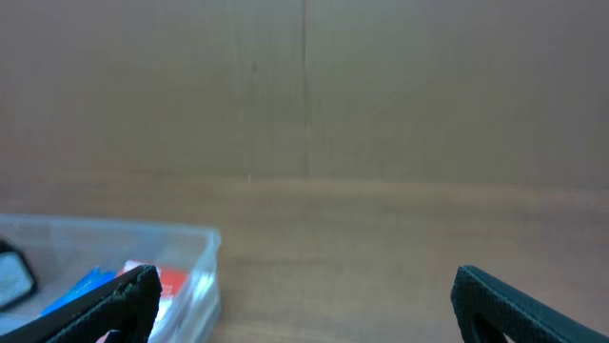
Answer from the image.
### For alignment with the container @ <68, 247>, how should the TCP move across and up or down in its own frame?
Left 28.9 cm and down 17.2 cm

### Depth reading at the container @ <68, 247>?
37.8 cm

